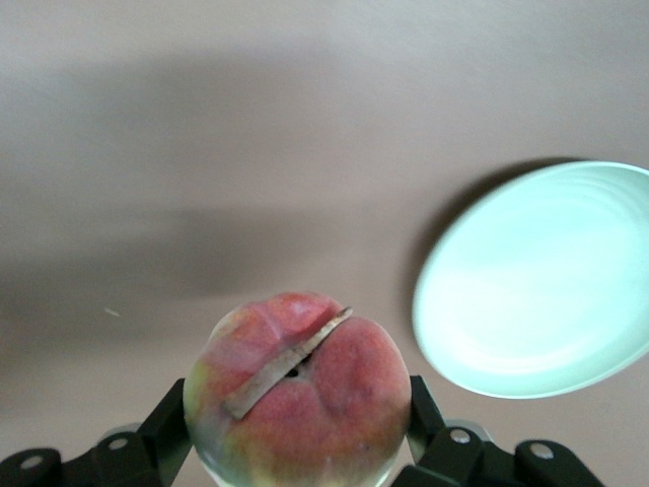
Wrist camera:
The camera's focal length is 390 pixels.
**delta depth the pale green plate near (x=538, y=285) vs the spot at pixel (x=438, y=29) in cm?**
It's 8.2 cm farther away.

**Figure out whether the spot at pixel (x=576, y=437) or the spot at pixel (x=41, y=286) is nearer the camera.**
That would be the spot at pixel (x=41, y=286).

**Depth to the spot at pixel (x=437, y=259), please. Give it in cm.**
30.6 cm from the camera.

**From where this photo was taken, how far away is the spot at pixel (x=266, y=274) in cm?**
It's roughly 32.4 cm from the lens.

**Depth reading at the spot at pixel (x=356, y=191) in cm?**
Approximately 29.5 cm.

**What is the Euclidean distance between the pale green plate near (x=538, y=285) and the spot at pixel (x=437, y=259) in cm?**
Approximately 9.9 cm.

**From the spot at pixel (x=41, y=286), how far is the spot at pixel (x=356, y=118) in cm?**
Best guess: 28.9 cm.

